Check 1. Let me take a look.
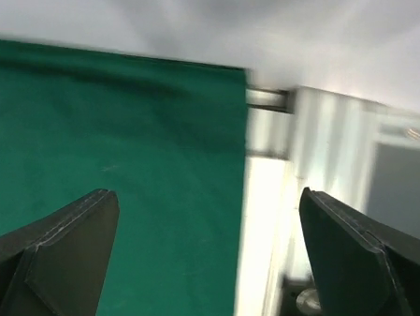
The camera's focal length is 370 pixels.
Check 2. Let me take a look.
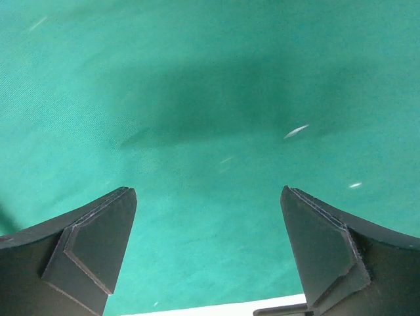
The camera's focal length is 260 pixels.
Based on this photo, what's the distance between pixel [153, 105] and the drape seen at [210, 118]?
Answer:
~3.6 cm
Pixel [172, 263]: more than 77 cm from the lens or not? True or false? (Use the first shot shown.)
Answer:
false
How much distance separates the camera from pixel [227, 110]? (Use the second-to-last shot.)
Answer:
~35.2 cm
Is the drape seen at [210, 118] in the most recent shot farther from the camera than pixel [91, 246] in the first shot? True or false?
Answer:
true
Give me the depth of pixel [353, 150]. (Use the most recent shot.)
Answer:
~18.4 cm
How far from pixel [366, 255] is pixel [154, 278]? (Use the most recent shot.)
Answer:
~23.2 cm
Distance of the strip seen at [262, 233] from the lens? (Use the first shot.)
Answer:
~37.6 cm
